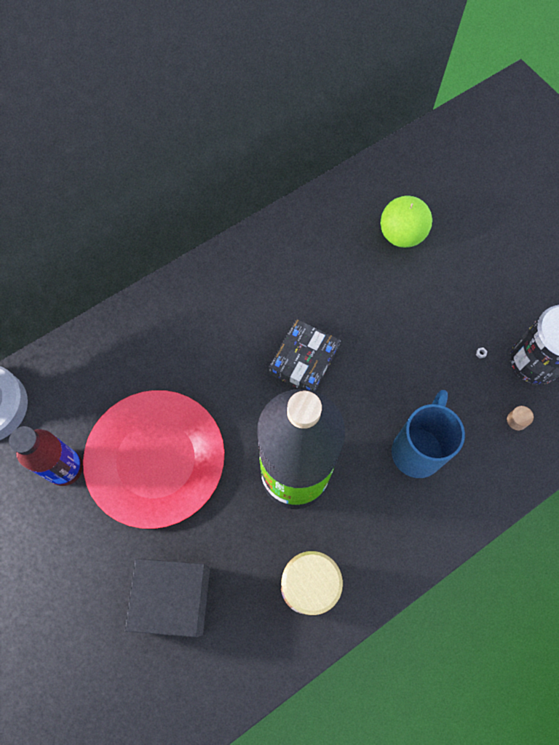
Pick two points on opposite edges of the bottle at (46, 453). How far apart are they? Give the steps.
Physical size ≈ 4.7 cm
Edge pixels: (35, 472), (56, 437)
Size in the image = sqrt((56 - 35)^2 + (472 - 437)^2) = 41 px
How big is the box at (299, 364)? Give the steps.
Physical size ≈ 8.6 cm
Edge pixels: (290, 383), (317, 329)
Size in the image = sqrt((317 - 290)^2 + (383 - 329)^2) = 60 px
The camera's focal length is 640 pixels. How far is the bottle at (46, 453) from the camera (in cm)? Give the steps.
Depth = focal length * physical size / size in the image = 640 * 4.7 / 41 = 73.4 cm
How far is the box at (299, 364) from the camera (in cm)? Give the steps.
Depth = focal length * physical size / size in the image = 640 * 8.6 / 60 = 91.7 cm
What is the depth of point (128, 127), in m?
0.922
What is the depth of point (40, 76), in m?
0.771
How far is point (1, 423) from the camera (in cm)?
84.7
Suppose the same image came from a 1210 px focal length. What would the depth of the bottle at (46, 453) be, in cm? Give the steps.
Depth = focal length * physical size / size in the image = 1210 * 4.7 / 41 = 138.7 cm
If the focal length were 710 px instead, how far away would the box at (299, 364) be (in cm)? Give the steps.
Depth = focal length * physical size / size in the image = 710 * 8.6 / 60 = 101.8 cm
